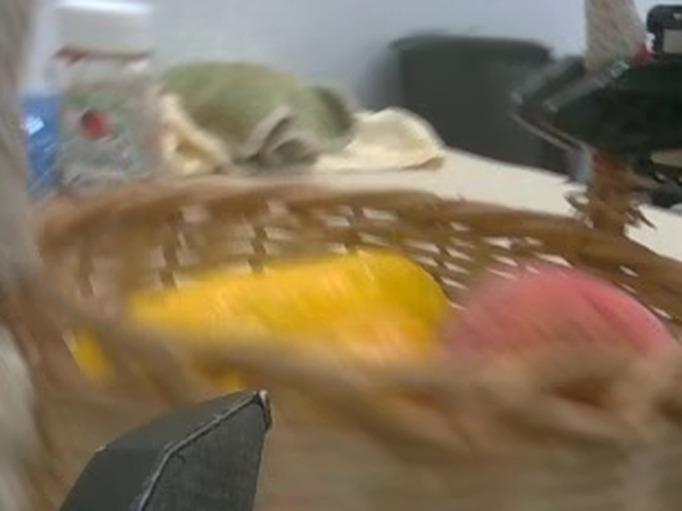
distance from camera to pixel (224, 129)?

About 0.804 metres

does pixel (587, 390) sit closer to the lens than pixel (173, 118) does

Yes

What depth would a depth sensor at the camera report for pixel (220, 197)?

About 0.293 metres

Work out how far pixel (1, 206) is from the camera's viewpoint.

About 0.160 metres

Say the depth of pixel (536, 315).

About 0.231 metres

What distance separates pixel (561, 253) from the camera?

About 0.285 metres

